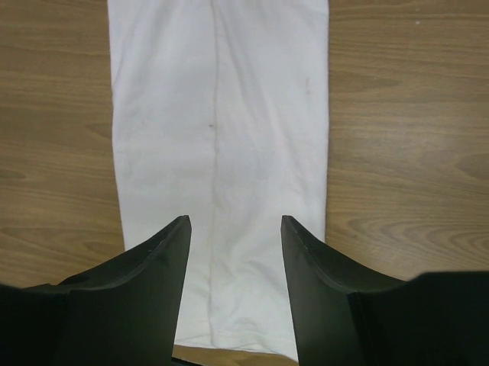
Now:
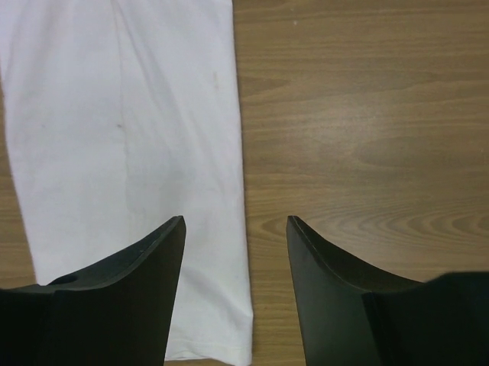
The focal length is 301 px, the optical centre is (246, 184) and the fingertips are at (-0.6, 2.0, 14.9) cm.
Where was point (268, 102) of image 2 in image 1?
[374, 101]
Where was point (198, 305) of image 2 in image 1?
[272, 300]
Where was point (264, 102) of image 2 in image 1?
[370, 101]
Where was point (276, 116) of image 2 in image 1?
[381, 116]
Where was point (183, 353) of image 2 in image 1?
[253, 345]
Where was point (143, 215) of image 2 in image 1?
[227, 210]
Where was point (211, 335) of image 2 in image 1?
[282, 330]
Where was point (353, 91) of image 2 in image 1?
[470, 99]
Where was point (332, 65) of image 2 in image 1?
[451, 70]
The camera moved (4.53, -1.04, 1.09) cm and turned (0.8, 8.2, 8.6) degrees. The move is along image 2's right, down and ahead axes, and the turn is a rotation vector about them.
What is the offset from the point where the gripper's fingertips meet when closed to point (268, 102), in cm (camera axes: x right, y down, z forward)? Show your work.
Same point in image 1: (374, 101)
Lens distortion: small
Corrected for the turn = (374, 101) rotated by (-0.8, -8.2, -8.6) degrees = (313, 95)
Disparity in x = 313 − 268 = 45 px
Pixels from centre = 313 − 246 = 67 px
Depth = (focal length × move right − pixels from centre × move ahead) / disparity = (301 × 4.53 − 67 × 1.09) / 45 = (1363.53 − 73.03) / 45 = 1290.5 / 45 = 28.7 cm
Right of the camera = (x − centre x) × depth / focal length = (268 − 246) × 28.7 / 301 = 2.1 cm
Down from the camera = (y − centre y) × depth / focal length = (102 − 184) × 28.7 / 301 = -7.8 cm
Offset = (right, down, depth) − fingertips = (2.1, -7.8, 28.7) − (-0.6, 2.0, 14.9) = (2.7, -9.8, 13.8) cm
Would closing now pinch that exact spot? no
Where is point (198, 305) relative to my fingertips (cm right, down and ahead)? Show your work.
Same point in image 1: (272, 300)
Lens distortion: small
Corrected for the turn = (272, 300) rotated by (-0.8, -8.2, -8.6) degrees = (246, 302)
Disparity in x = 246 − 198 = 48 px
Pixels from centre = 246 − 246 = 0 px
Depth = (focal length × move right − pixels from centre × move ahead) / disparity = (301 × 4.53 − 0 × 1.09) / 48 = (1363.53 − 0) / 48 = 1363.53 / 48 = 28.4 cm
Right of the camera ≈ -4.6 cm
Down from the camera ≈ 11.5 cm
Offset = (right, down, depth) − fingertips = (-4.6, 11.5, 28.4) − (-0.6, 2.0, 14.9) = (-4.0, 9.5, 13.5) cm
Would closing now pinch that exact spot? no
